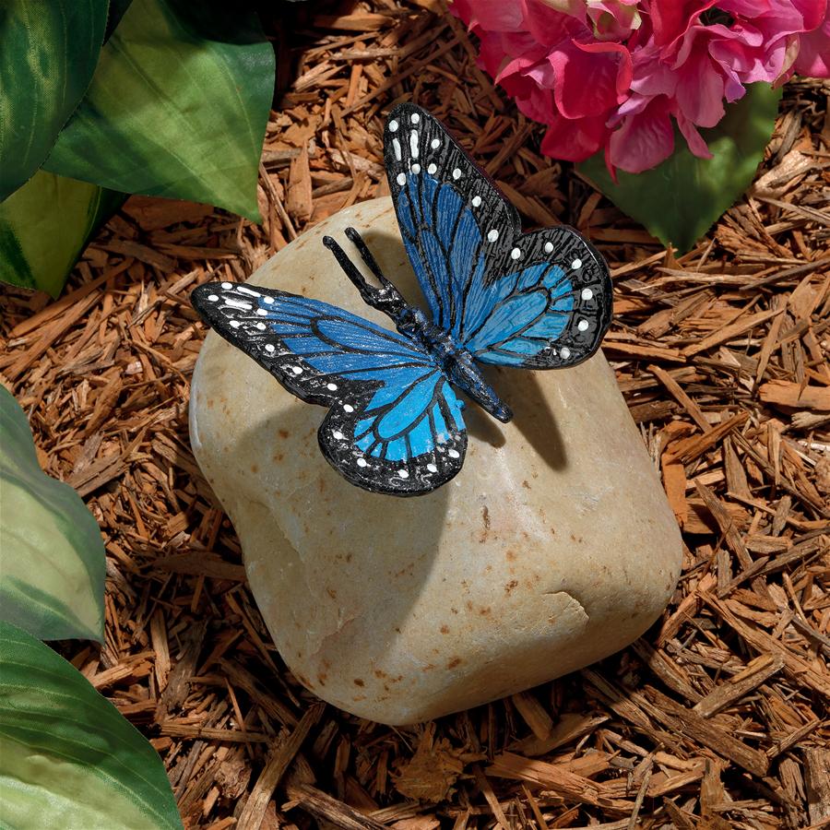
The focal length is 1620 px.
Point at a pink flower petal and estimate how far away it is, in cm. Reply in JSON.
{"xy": [590, 68], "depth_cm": 50.5}
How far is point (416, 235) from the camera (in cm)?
47.8
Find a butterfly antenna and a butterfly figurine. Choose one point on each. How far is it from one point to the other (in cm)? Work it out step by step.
Butterfly antenna: at (366, 290), depth ≈ 47.6 cm
Butterfly figurine: at (431, 347), depth ≈ 46.8 cm
Difference across the image ≈ 2.5 cm
Depth difference = 47.6 - 46.8 = 0.8 cm
Total distance = √(difference across the image² + depth difference²) = √(2.5² + 0.8²) = 2.6 cm
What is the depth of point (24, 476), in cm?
52.5
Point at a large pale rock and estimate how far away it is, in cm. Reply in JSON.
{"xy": [448, 550], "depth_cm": 48.3}
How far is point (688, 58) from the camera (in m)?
0.504
